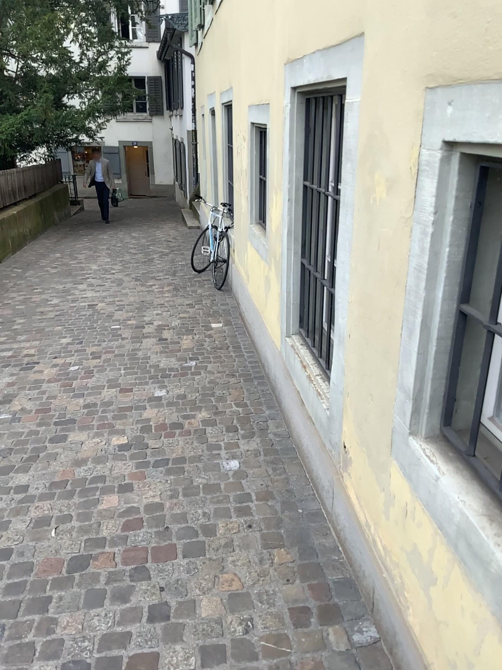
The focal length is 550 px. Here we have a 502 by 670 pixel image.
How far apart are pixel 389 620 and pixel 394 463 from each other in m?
0.53

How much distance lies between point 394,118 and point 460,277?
496 mm

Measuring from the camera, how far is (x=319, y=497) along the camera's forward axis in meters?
2.53

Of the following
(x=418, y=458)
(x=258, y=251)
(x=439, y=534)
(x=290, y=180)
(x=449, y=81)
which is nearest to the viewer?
(x=449, y=81)

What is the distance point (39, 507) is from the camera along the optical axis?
8.33ft

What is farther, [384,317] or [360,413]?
[360,413]

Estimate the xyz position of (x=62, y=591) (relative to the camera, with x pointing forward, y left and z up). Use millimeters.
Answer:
(2027, 688, -968)

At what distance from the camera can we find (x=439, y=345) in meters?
1.46

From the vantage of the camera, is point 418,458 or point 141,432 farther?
point 141,432

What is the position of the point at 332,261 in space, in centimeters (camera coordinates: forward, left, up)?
(218, -33, 26)

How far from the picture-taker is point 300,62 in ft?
8.20

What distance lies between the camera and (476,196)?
126cm

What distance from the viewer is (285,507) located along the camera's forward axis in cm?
247

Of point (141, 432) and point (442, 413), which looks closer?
point (442, 413)

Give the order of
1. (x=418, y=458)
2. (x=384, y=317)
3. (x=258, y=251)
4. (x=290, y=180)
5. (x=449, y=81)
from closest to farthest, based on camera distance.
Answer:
(x=449, y=81) → (x=418, y=458) → (x=384, y=317) → (x=290, y=180) → (x=258, y=251)

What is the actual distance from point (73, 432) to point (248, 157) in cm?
272

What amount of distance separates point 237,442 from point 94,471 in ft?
2.54

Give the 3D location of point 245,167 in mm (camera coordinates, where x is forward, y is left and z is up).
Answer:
(4824, 36, 1399)

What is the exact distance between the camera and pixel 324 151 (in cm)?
239

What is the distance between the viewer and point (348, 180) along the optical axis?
1.91m

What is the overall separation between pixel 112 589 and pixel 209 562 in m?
0.37

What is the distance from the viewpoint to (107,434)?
3.20m

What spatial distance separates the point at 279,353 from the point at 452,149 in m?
2.23
